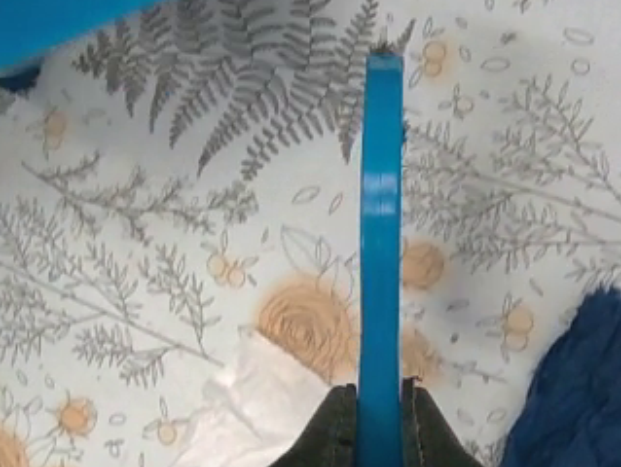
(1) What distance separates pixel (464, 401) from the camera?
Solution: 28.7 centimetres.
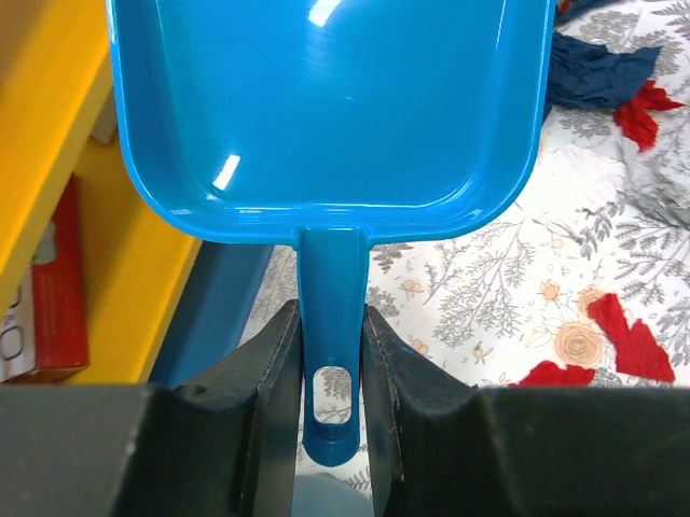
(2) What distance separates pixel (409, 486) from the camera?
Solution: 6.5 centimetres.
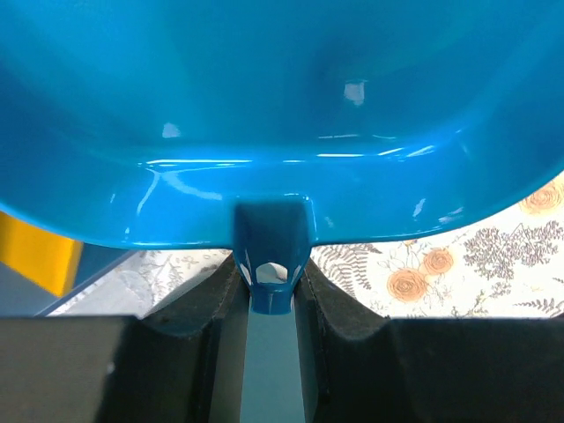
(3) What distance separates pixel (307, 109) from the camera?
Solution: 9.6 centimetres.
